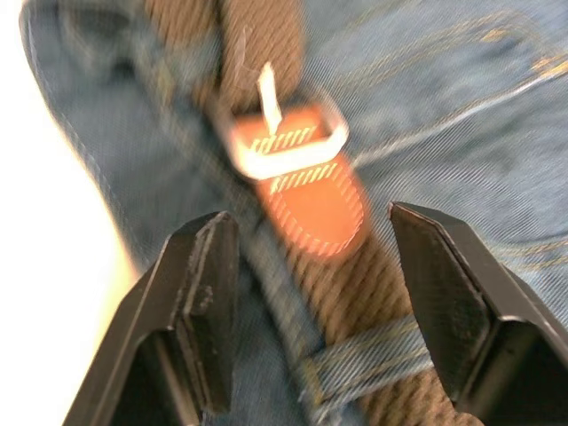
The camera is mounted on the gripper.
the spot at (x=492, y=163) observed depth	139 millimetres.
estimated 3D distance, the small silver rectangular buckle @ (x=282, y=143) to the spot at (x=193, y=366)	73 millimetres.
measured distance the spot at (x=492, y=163) to the spot at (x=198, y=226)	121 millimetres.
camera-to-spot at (x=247, y=21) distance	122 millimetres.
the spot at (x=517, y=161) or the small silver rectangular buckle @ (x=282, y=143) farther away	The spot at (x=517, y=161).
which nearer the spot at (x=198, y=226) vs the spot at (x=299, y=240)	The spot at (x=198, y=226).
the spot at (x=553, y=43) farther than the spot at (x=193, y=366) by	106 millimetres.
